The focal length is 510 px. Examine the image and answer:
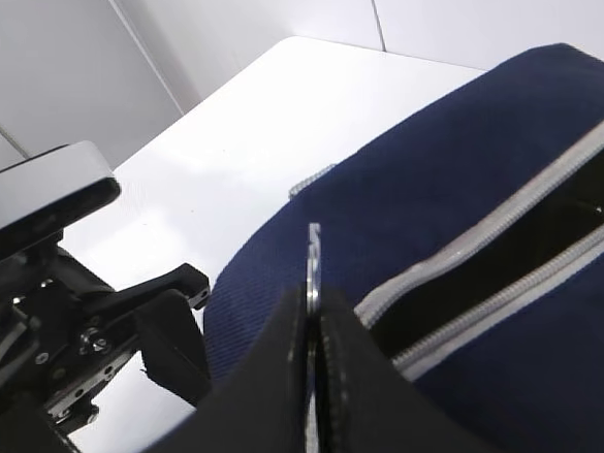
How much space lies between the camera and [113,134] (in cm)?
143.2

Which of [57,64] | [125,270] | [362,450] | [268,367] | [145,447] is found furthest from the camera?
[57,64]

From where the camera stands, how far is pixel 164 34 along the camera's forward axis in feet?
4.347

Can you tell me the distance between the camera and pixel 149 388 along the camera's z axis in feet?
1.485

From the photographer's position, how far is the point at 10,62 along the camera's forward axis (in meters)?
1.182

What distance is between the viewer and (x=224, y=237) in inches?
22.63

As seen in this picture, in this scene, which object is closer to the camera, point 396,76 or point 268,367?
point 268,367

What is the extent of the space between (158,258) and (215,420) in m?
0.540

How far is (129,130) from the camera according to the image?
147.5 cm

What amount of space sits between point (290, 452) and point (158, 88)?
158.3 cm

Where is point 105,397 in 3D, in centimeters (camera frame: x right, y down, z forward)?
(-17.3, 15.1, 46.0)

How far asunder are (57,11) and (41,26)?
0.187 ft

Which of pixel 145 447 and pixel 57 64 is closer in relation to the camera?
pixel 145 447

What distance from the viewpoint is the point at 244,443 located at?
0.209 ft

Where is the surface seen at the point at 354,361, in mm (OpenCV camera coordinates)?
(9, 22, 85)

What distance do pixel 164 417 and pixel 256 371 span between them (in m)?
0.385

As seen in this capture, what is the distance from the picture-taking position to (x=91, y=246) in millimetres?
650
